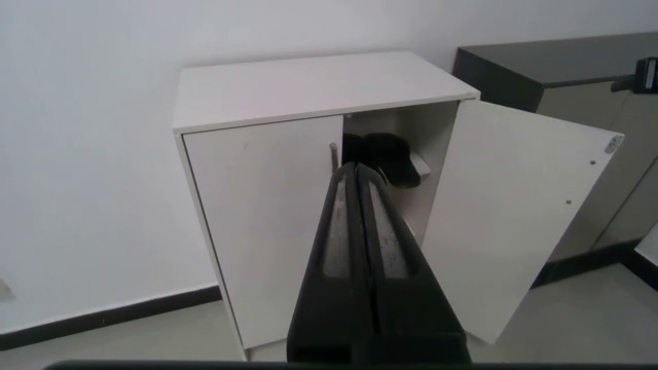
The photo places the black slippers located at [386, 159] at a depth of 0.724 m.
Of the surface at [280, 73] and the surface at [620, 252], the one in front from the camera's view is the surface at [280, 73].
Straight-line distance, the black slippers located at [386, 159] to the surface at [243, 242]: 0.342 m.
For the surface at [526, 14] versus the surface at [243, 242], closer to the camera is the surface at [243, 242].
The estimated depth of the surface at [178, 268] from the camera is 0.951 m.
The surface at [525, 76] has a depth from the camera of 0.626 m.
The surface at [472, 38] sits 0.790 m from the camera.
Going straight from the surface at [280, 73] to the surface at [620, 252] covers 1.396 m.
